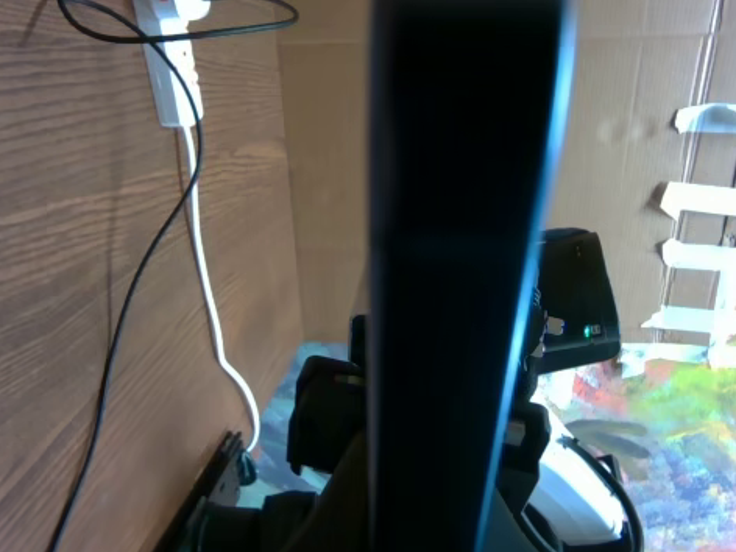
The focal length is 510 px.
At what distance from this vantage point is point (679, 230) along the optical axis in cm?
93.3

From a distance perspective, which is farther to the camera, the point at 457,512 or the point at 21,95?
the point at 21,95

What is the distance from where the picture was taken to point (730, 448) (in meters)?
1.078

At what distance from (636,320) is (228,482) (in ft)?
2.716

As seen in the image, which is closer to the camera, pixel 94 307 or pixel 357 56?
pixel 94 307

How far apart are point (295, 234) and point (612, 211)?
614mm

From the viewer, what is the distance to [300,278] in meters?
1.056

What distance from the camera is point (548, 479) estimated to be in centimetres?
37.7

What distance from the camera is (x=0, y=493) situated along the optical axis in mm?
353

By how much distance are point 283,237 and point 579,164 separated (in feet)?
1.849

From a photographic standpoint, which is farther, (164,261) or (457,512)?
(164,261)

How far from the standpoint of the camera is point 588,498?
0.390 meters

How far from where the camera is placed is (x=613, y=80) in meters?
0.863

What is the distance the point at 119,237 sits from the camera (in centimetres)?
47.6

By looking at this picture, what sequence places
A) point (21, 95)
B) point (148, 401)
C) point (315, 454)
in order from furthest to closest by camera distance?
point (148, 401), point (21, 95), point (315, 454)

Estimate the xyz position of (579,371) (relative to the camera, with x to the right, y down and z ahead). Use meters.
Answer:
(0.455, 0.206, 1.061)

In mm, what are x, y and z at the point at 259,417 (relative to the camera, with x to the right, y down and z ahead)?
(-173, 228, 826)

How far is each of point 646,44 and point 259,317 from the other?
80.0 centimetres

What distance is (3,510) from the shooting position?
1.169 feet

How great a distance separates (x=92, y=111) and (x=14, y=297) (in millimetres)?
172

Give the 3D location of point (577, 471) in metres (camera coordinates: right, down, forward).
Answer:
(0.164, 0.153, 0.383)

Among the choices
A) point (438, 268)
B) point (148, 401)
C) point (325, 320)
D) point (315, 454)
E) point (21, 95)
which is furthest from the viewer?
point (325, 320)

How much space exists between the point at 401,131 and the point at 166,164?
56.5 cm
